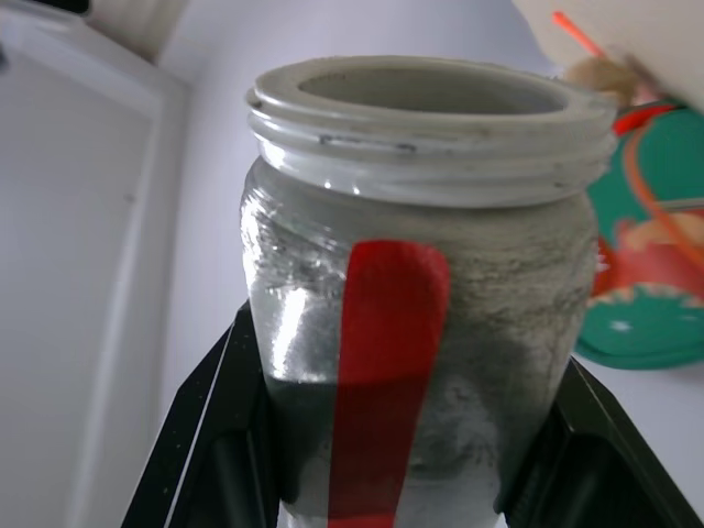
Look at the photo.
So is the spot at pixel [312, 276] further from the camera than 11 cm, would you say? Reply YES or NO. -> NO.
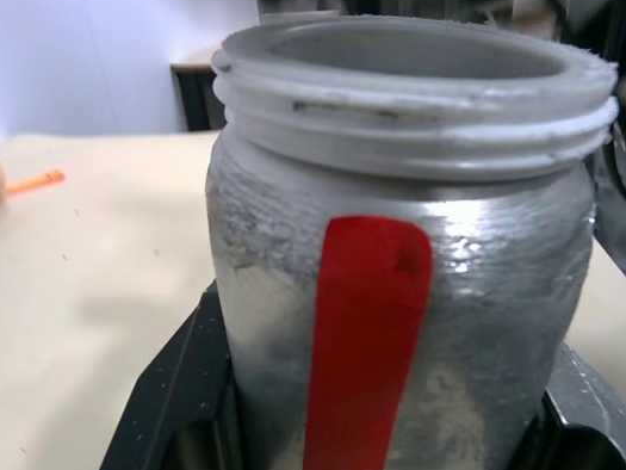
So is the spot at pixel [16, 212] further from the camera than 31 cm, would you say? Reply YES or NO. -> YES.
